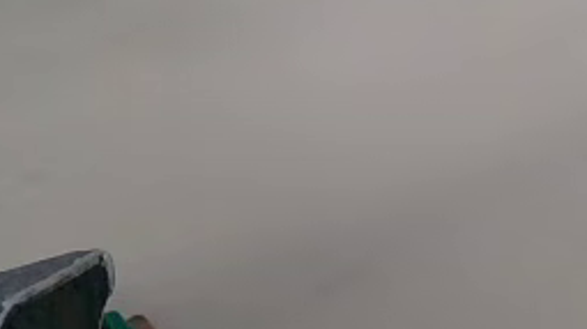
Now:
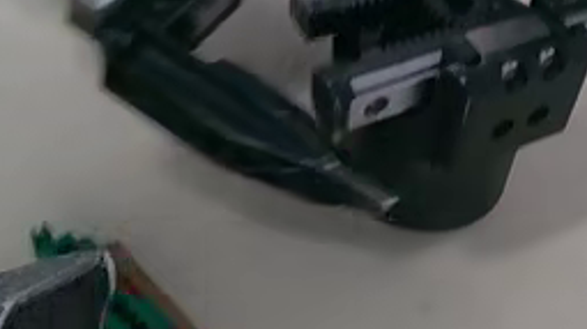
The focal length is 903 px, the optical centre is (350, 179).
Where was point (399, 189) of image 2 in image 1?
moved
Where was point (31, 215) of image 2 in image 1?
hidden
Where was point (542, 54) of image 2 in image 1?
moved
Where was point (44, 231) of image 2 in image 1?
hidden
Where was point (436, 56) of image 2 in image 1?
moved
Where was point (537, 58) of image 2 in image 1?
moved
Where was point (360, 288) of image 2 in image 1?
out of view
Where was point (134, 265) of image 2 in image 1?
out of view
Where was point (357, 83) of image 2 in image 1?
moved
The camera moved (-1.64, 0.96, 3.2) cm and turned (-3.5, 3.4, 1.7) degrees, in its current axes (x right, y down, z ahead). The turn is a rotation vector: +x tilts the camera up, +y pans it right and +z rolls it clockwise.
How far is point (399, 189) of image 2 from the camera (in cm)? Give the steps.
Match in image 1: it moved, so can't triangulate
Depth by eye ≈ 22.0 cm
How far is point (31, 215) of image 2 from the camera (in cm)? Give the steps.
Match in image 1: hidden, so can't triangulate
Depth by eye ≈ 23.0 cm
